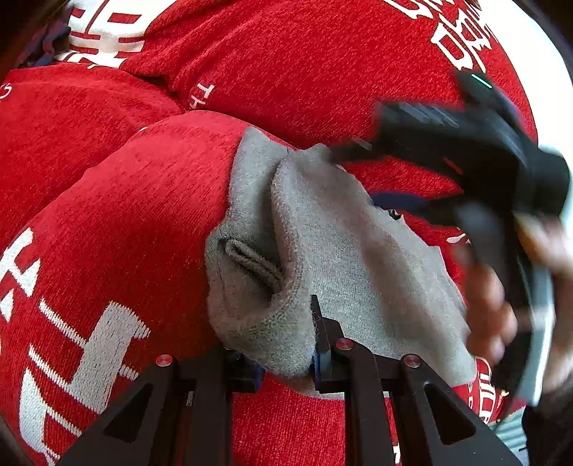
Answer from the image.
Q1. Find the real distance, not the image one, between the spot at (372, 251) and the spot at (380, 403).
[A] 0.085 m [B] 0.025 m [C] 0.159 m [D] 0.046 m
A1. [C] 0.159 m

Q2. So how far away from us is the spot at (380, 403) in this picture?
[A] 0.086 m [B] 0.047 m
A2. [B] 0.047 m

Q3. the camera and the spot at (449, 259) less than 0.88 m apart?
[A] No [B] Yes
A3. [B] Yes

Q4. closest to cam between the spot at (372, 251) and the spot at (474, 252)?
[A] the spot at (474, 252) [B] the spot at (372, 251)
A4. [A] the spot at (474, 252)

Q5. Checking: how far is the spot at (100, 230) from my camera right now?
[A] 0.144 m [B] 0.210 m [C] 0.099 m
A5. [C] 0.099 m

Q6. How far away from the viewer does the spot at (258, 60) sit?
[A] 0.215 m [B] 0.102 m
A6. [A] 0.215 m

Q7. Depth to the spot at (111, 184), please.
[A] 0.041 m [B] 0.124 m [C] 0.024 m [D] 0.072 m
A7. [B] 0.124 m

